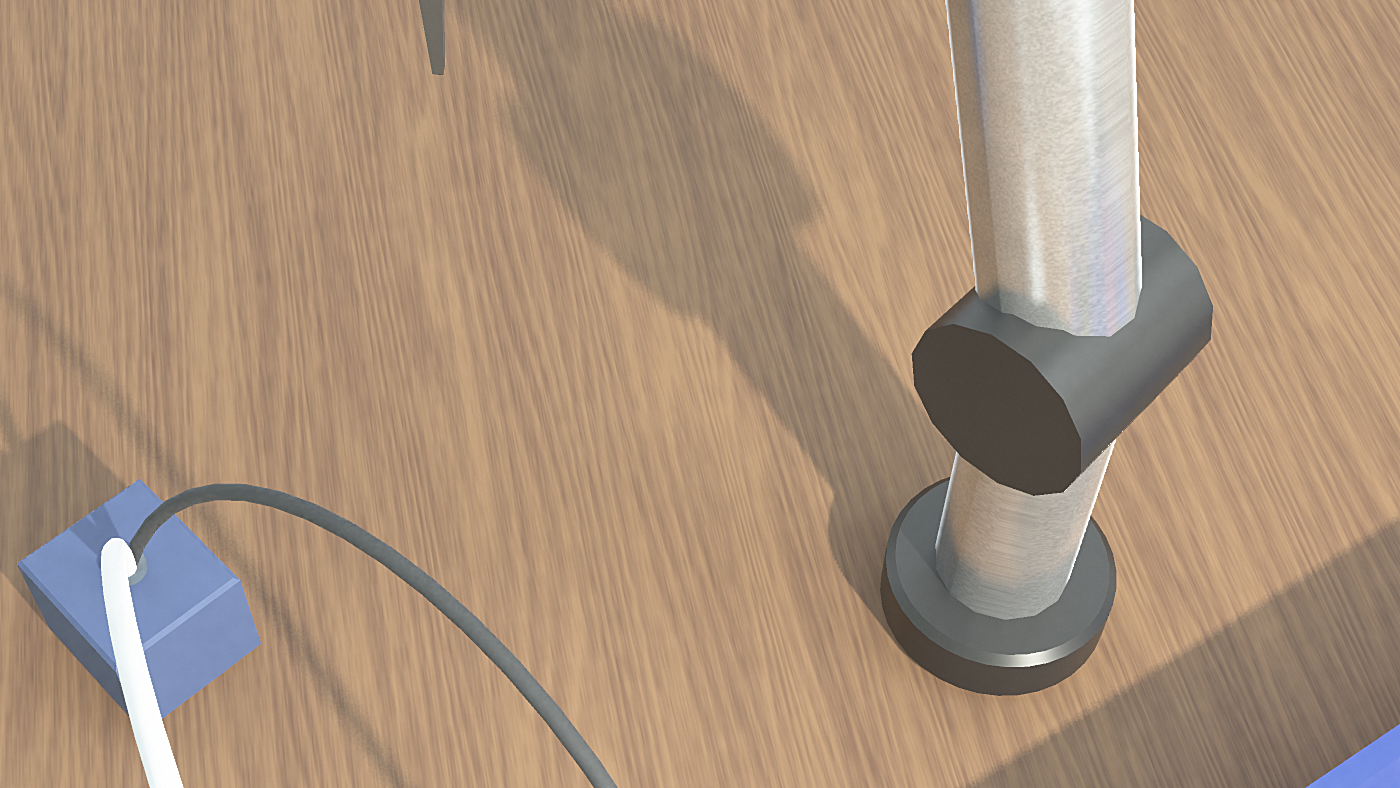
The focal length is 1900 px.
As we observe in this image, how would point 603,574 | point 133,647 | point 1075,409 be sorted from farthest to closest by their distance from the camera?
point 603,574 → point 1075,409 → point 133,647

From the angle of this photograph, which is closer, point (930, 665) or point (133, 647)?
point (133, 647)

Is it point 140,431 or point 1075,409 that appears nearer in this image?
point 1075,409

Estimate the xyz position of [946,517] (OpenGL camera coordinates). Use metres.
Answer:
(0.110, -0.055, -0.848)

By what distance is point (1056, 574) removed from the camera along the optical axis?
2.762 ft

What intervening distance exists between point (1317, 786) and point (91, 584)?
1.726ft

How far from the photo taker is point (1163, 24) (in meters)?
1.155

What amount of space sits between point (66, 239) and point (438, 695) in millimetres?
354

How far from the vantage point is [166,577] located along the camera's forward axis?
2.744 ft

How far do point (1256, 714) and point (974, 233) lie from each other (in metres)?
0.310

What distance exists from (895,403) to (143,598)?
0.383 meters

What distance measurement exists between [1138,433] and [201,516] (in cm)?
47.0

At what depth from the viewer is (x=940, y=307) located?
1017 millimetres

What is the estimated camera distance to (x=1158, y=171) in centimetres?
108.1

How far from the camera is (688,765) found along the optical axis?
85.3cm

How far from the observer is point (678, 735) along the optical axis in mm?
862

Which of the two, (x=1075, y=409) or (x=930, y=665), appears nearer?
(x=1075, y=409)

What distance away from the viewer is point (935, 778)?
0.852m

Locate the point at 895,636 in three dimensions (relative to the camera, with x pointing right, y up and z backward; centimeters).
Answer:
(9.1, -11.3, -88.9)

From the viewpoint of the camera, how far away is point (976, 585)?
84.8 cm

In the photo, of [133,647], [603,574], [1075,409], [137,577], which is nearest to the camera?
[133,647]

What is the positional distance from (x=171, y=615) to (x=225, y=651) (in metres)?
0.047

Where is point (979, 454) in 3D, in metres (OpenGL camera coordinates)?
(0.111, -0.024, -0.758)
